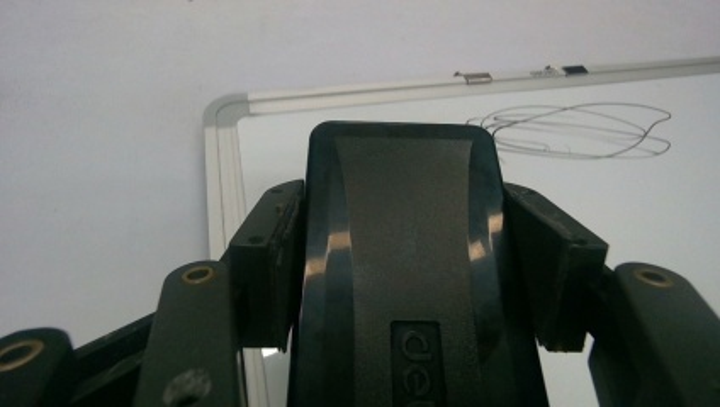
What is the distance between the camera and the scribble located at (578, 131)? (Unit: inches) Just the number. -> 9.1
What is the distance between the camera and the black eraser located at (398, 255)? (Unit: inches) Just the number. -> 3.1
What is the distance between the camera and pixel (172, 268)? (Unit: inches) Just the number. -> 6.5
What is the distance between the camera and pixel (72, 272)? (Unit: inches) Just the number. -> 6.3
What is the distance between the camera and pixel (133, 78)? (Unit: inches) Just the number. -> 9.0
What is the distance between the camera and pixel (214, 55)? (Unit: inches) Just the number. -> 9.8
